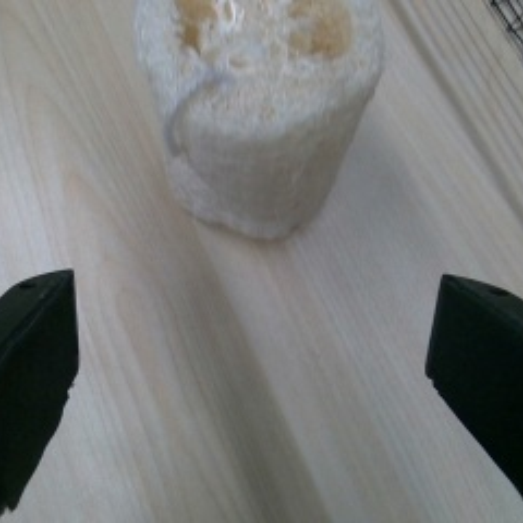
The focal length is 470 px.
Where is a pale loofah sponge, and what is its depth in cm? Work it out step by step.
Location: (262, 66)
Edge pixels: (162, 119), (358, 119)
Span in the image = 358 - 162 = 196 px
Real span ≈ 4.7 cm
Distance = focal length × real span / span in the image = 470 × 4.7 / 196 = 11.3 cm
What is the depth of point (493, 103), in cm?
18.9
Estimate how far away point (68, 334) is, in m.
0.091
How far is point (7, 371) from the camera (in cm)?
6.8
